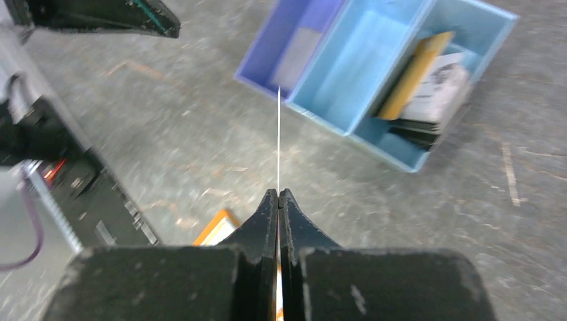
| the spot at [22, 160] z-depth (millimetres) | 421 |
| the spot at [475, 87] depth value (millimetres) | 330 |
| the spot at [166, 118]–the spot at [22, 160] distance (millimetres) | 215 |
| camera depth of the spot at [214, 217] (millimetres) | 408 |
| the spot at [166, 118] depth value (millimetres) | 445 |
